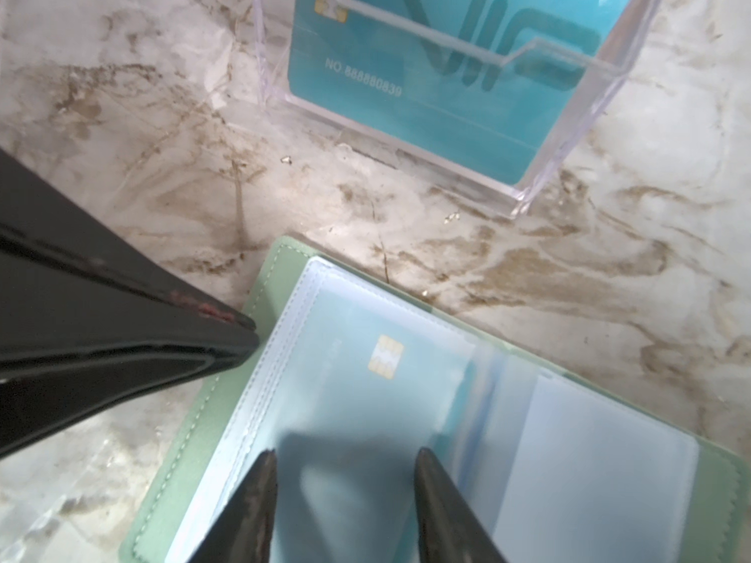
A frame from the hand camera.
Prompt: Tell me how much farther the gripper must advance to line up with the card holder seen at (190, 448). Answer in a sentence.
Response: The approach depth from the fingertips to the card holder seen at (190, 448) is about 0.9 cm.

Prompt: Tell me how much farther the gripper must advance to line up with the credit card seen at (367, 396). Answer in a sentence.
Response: The approach depth from the fingertips to the credit card seen at (367, 396) is about 1.4 cm.

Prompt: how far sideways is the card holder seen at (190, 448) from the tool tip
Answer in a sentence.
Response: In the left-right direction, the card holder seen at (190, 448) is displaced from the claw by 4.7 cm to the left.

